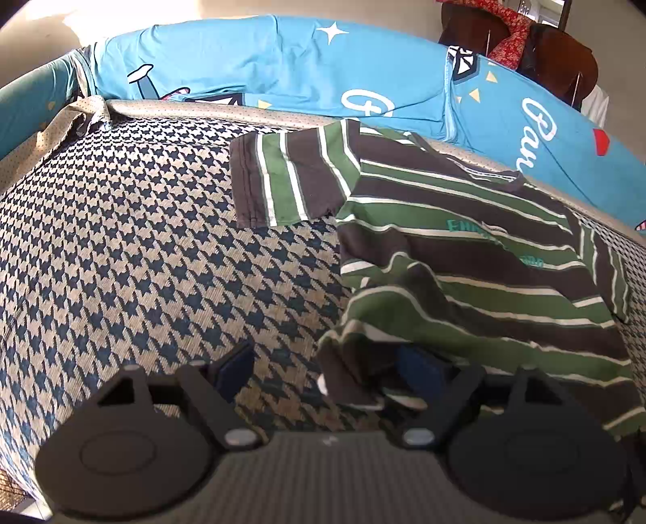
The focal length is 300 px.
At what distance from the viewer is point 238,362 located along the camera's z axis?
0.394 ft

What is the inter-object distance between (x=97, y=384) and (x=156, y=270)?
0.105 meters

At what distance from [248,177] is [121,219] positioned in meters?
0.141

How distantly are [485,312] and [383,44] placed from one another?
15.67 inches

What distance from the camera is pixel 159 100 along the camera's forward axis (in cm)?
37.8

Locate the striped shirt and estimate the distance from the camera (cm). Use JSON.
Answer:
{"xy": [477, 258], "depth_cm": 26.6}

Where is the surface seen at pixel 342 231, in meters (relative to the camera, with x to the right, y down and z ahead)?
(0.011, -0.039, 0.253)

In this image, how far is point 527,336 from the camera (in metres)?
0.219

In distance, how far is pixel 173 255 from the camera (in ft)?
0.747

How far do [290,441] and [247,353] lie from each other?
0.075 m

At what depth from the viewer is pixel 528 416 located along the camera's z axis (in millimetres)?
58

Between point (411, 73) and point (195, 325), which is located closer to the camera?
point (195, 325)

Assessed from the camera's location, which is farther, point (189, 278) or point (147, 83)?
point (147, 83)

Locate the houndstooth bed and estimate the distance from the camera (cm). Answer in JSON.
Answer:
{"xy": [141, 250], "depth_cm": 22.6}

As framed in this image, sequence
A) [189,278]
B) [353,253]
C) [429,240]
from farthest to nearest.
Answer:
[429,240]
[353,253]
[189,278]

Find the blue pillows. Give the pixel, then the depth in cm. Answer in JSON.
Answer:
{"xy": [283, 69], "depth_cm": 37.1}

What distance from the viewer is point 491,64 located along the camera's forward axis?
0.342 m

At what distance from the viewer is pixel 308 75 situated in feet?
1.233

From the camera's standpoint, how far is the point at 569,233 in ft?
1.068

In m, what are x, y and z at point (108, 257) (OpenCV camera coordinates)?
(-0.198, -0.017, 0.214)
